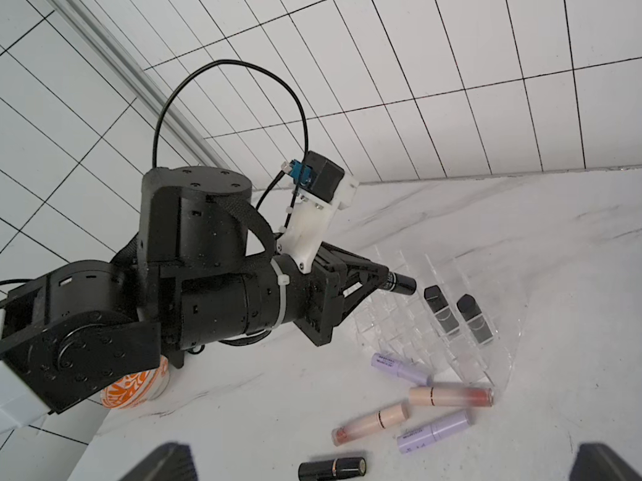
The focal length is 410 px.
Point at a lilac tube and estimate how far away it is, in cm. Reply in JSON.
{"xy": [454, 422], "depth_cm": 43.5}
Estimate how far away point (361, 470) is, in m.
0.451
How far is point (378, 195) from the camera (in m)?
0.730
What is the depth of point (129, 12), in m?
0.676
